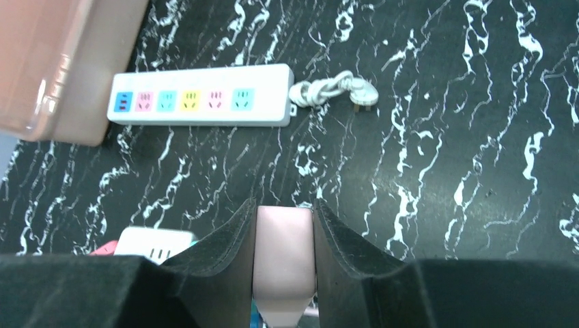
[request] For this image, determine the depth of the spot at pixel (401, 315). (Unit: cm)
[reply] 3.7 cm
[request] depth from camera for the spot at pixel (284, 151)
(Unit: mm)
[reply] 402 mm
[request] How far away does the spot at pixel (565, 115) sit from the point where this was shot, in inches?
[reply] 12.3 in
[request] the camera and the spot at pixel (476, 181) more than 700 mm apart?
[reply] nope
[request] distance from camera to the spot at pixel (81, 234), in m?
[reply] 0.486 m
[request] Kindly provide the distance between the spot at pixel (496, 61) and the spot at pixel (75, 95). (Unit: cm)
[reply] 55.9 cm
